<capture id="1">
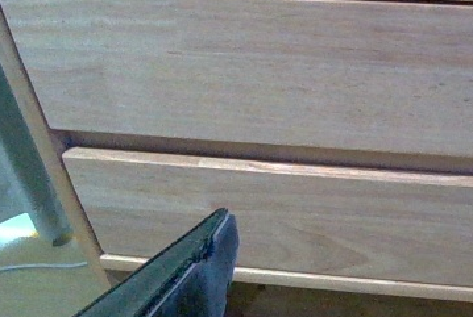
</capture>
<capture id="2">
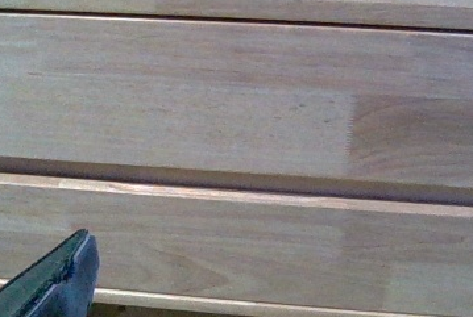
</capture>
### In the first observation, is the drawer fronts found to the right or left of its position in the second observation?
right

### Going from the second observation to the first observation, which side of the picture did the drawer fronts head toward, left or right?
right

